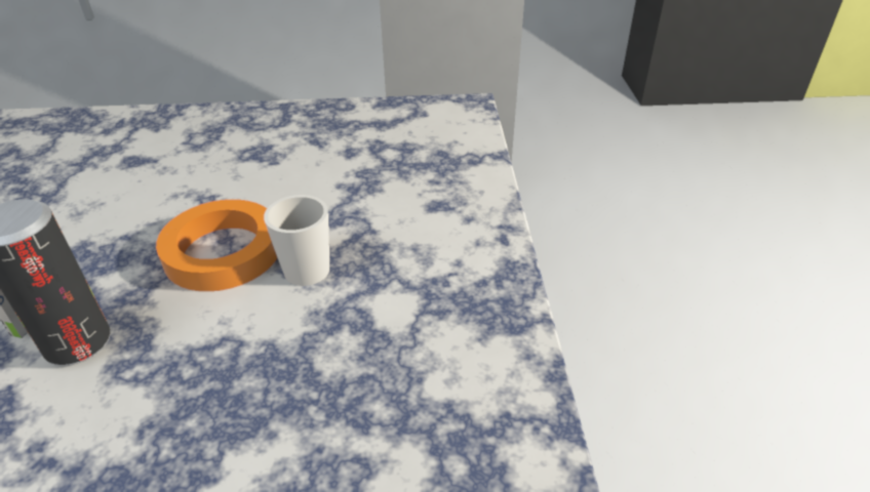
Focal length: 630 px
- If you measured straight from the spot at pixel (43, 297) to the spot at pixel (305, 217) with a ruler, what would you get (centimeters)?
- ~22 centimeters.
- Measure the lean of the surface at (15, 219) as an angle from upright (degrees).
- ~90°.
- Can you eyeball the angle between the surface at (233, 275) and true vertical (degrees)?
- ~0°.
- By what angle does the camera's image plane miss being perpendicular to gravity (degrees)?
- ~50°.
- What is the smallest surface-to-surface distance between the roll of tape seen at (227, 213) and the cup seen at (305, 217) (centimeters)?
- ~1 centimeter.
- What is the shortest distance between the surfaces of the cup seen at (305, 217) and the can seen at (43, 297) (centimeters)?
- ~15 centimeters.
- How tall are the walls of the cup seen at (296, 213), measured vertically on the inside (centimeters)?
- ~7 centimeters.
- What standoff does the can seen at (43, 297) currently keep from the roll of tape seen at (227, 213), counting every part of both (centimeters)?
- ~7 centimeters.
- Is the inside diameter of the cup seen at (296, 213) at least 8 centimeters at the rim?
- Nope.
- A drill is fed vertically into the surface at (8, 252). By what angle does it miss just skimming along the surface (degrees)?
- ~0°.
